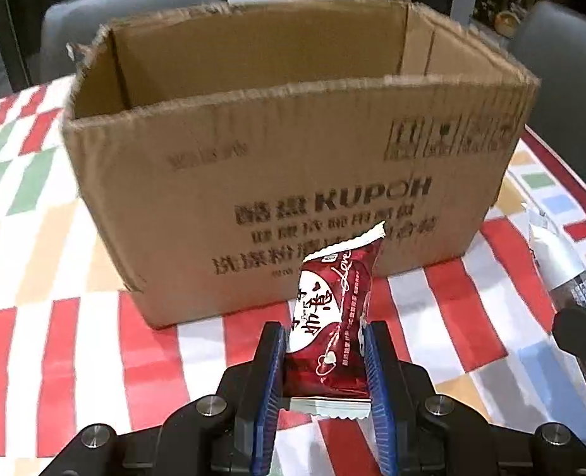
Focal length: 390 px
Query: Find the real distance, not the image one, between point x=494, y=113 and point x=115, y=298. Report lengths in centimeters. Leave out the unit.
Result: 25.9
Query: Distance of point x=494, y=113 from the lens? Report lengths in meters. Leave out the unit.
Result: 0.165
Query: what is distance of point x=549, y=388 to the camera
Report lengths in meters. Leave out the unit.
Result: 0.199
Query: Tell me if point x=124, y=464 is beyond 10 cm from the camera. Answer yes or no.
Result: No
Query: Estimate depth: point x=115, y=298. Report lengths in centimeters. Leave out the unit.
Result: 24.9
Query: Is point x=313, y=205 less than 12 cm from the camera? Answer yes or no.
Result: No
